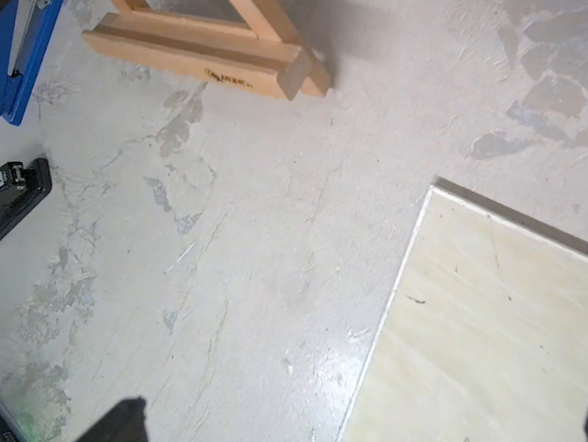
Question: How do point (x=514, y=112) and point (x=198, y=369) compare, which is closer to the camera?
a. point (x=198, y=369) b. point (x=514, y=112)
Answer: b

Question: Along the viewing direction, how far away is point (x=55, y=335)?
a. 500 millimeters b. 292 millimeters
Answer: a

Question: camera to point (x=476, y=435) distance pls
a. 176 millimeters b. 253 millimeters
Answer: b

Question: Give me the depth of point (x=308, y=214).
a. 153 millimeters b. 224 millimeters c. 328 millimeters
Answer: c

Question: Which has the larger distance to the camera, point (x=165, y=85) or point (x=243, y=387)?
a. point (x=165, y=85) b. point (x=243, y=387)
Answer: a

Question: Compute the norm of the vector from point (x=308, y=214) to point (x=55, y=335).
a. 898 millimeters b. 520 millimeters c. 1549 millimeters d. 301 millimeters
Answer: d

